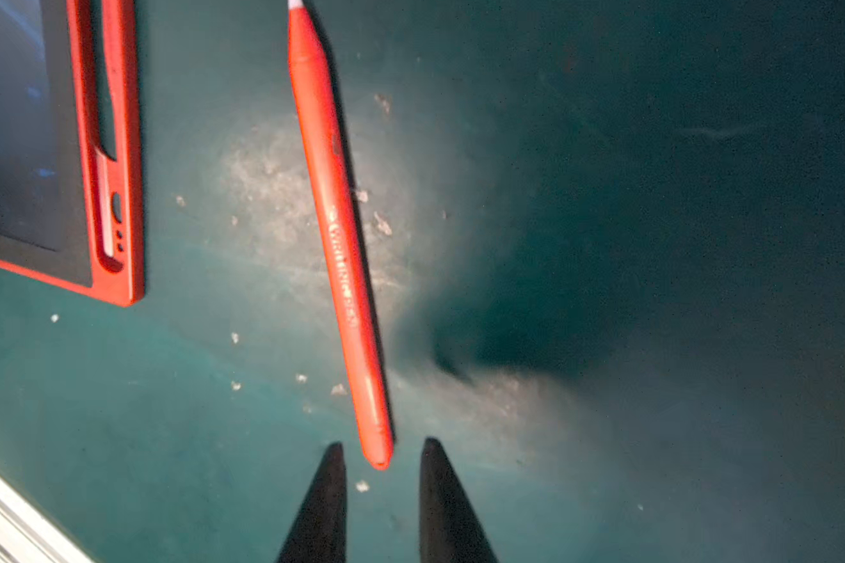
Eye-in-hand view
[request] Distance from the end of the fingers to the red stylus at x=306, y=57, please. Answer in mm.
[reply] 87 millimetres
